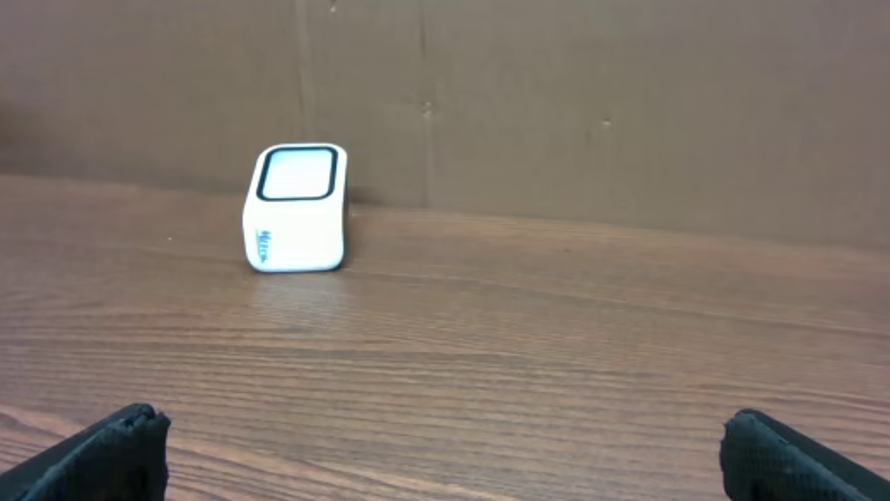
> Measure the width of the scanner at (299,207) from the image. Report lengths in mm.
92 mm
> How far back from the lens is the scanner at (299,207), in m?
0.502 m
